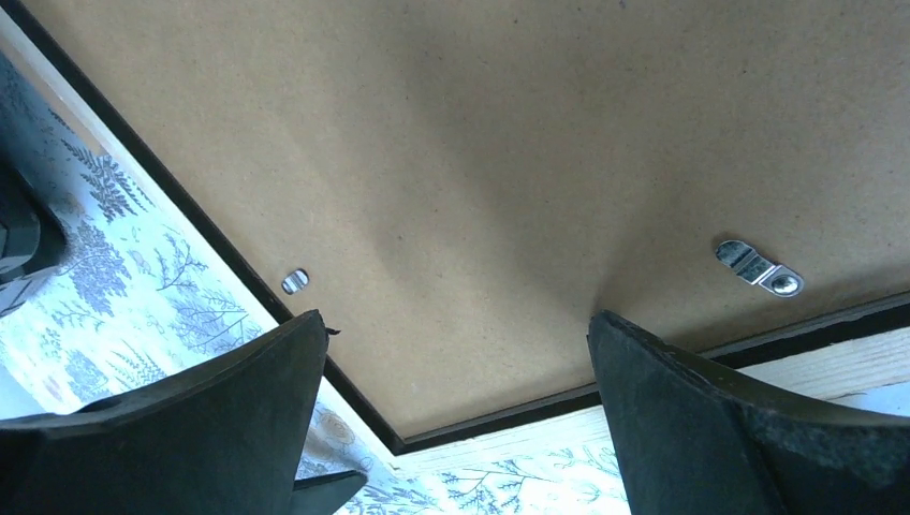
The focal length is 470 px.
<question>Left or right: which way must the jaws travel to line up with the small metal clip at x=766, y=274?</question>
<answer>Right.</answer>
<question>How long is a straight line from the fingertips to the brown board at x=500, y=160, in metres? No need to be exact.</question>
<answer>0.05 metres.</answer>
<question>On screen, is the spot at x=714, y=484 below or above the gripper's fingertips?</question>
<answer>Below.</answer>
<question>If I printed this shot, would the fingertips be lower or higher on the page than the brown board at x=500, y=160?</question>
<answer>Lower.</answer>
